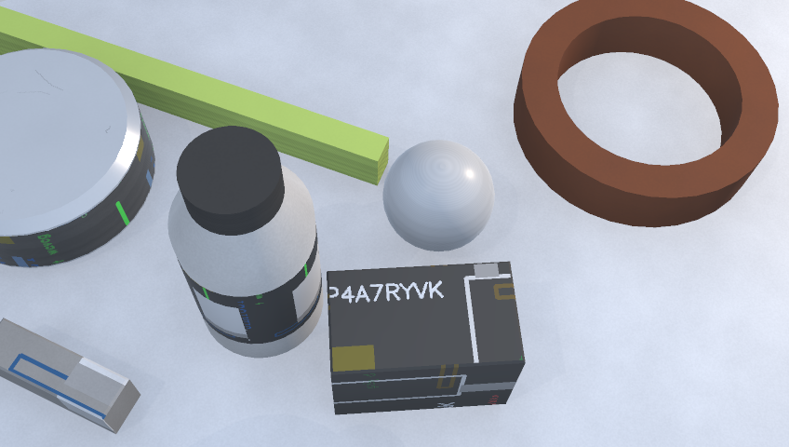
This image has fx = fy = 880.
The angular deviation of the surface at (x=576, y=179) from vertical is 0 deg.
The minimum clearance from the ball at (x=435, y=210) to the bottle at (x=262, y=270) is 31 mm.
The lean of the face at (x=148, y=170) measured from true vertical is 0 deg.
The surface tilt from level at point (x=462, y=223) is 63 deg.
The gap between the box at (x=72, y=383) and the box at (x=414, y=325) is 70 mm.
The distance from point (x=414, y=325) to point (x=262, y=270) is 53 mm.
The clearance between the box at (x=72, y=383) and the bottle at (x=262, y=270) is 33 mm.
